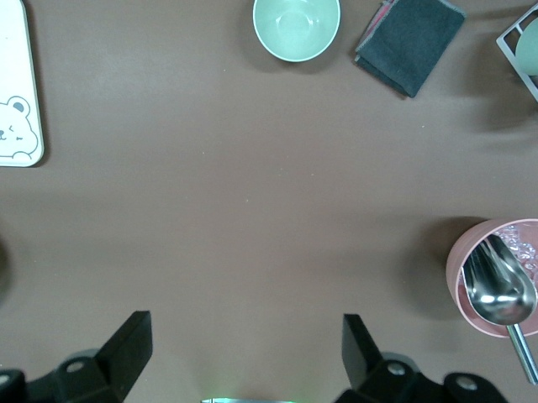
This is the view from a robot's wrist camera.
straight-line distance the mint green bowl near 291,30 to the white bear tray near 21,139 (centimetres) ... 46
